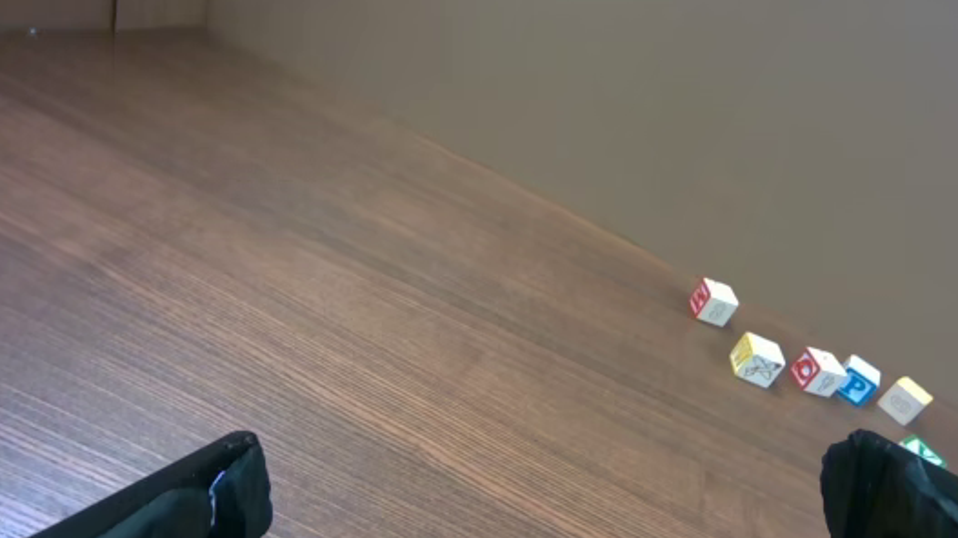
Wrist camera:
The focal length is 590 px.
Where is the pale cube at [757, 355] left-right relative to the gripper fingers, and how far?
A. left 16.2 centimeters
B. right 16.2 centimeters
B
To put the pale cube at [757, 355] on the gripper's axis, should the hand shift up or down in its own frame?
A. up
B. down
B
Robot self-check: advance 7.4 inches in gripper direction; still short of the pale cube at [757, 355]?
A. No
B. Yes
B
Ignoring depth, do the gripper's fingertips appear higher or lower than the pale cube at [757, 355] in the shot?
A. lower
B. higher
A
